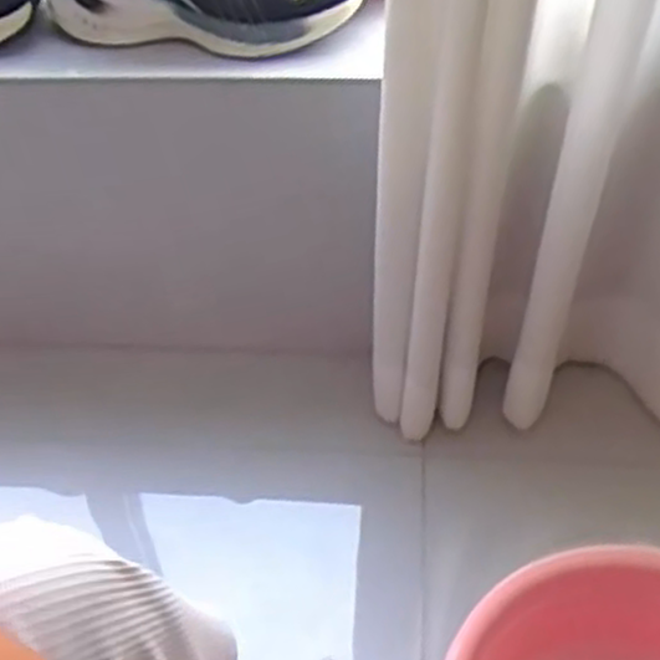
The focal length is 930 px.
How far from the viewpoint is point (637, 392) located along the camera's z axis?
1.01 metres

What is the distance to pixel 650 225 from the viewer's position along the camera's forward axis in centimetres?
90.3

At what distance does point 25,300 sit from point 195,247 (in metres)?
0.21

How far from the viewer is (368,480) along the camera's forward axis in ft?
3.22

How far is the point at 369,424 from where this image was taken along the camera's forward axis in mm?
997

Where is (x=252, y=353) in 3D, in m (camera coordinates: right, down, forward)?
(-0.088, 0.028, 1.061)

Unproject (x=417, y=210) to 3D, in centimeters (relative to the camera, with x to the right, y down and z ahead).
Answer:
(7.7, -10.5, 86.1)

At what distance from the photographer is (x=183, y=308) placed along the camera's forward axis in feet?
3.44

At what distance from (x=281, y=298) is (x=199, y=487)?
9.05 inches

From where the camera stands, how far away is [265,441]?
1006 millimetres

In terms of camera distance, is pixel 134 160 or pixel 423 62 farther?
pixel 134 160

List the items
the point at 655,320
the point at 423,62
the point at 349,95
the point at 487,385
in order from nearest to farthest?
the point at 423,62, the point at 349,95, the point at 655,320, the point at 487,385

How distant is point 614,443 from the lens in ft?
3.25

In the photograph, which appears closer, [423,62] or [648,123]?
[423,62]

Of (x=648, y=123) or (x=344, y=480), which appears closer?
(x=648, y=123)

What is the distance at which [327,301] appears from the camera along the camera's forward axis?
1044 millimetres

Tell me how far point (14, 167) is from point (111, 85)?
0.532ft

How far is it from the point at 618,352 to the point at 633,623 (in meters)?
0.31

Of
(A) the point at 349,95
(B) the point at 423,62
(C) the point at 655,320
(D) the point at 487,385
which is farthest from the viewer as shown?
(D) the point at 487,385

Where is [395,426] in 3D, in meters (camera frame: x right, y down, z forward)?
(0.069, 0.104, 0.990)

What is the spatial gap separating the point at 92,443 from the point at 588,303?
21.50 inches

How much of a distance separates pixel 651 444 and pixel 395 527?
0.28 metres

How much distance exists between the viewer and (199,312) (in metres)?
1.05
